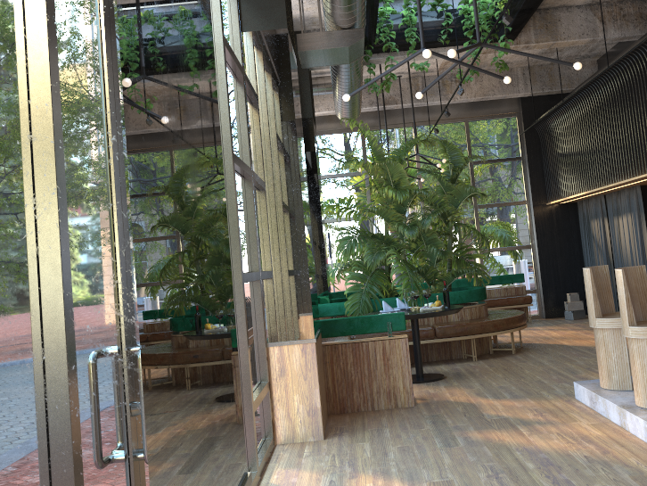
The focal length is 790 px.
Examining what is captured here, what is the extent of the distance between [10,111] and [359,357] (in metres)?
6.10

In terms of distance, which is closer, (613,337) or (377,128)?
(613,337)

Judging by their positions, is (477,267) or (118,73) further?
(477,267)

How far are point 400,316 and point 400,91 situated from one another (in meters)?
7.02

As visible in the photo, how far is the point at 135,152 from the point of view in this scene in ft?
4.52

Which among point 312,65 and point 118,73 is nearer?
point 118,73

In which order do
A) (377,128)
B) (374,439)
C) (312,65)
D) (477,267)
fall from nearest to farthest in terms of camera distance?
(374,439) → (312,65) → (477,267) → (377,128)

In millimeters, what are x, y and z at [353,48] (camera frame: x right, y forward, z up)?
(281, 7424, 1850)

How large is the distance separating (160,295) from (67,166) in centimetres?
30

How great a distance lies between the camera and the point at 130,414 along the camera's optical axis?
1.31 meters

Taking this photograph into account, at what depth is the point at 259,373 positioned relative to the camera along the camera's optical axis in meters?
6.19

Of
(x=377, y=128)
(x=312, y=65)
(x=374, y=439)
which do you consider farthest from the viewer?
(x=377, y=128)

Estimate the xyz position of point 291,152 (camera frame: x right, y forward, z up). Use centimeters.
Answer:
(-25, 630, 73)

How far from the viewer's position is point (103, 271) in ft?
4.34

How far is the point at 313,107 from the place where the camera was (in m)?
10.8

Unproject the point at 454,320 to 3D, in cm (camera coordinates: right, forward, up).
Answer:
(168, 1011, -98)

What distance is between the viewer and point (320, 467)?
213 inches

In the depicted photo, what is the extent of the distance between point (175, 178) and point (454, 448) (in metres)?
4.36

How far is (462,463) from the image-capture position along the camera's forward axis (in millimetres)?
5150

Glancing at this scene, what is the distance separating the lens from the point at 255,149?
20.7ft

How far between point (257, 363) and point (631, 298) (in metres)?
2.82

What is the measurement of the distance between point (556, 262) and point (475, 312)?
4.55 metres

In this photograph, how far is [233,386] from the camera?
2202 mm
